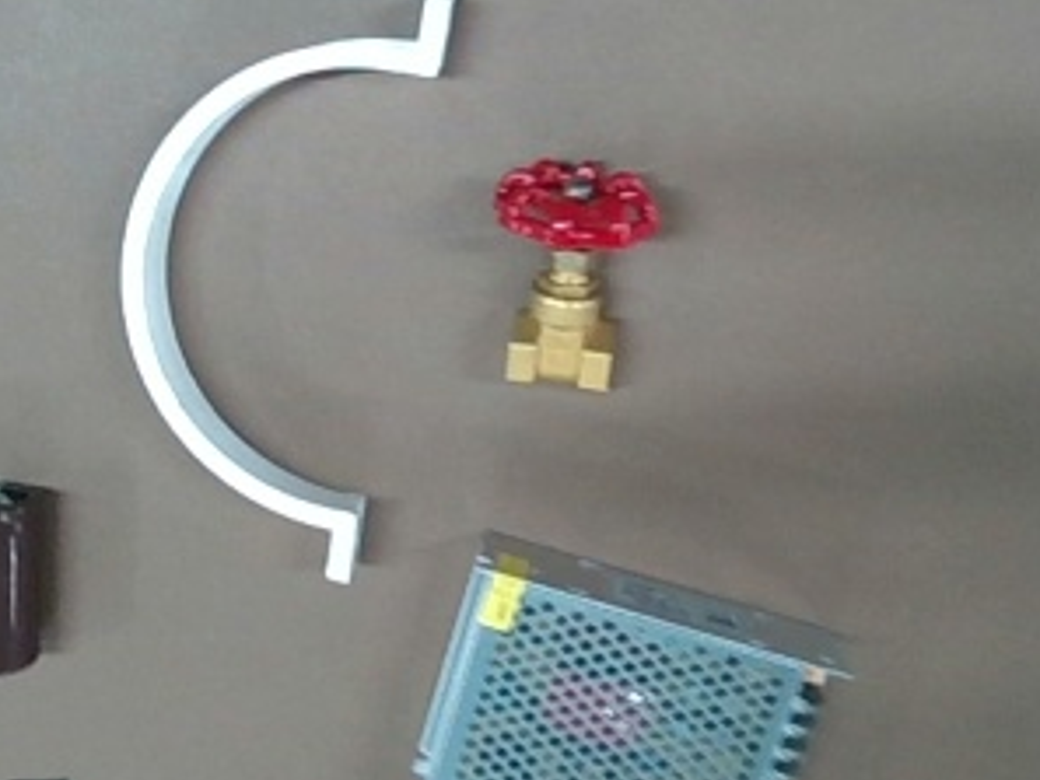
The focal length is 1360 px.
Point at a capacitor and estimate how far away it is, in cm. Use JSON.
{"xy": [1, 578], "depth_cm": 46.5}
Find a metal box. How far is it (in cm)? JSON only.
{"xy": [621, 729], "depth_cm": 45.9}
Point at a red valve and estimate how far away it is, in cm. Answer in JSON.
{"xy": [572, 260], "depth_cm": 43.5}
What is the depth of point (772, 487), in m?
0.475
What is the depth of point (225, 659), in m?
0.492
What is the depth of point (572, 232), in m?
0.413
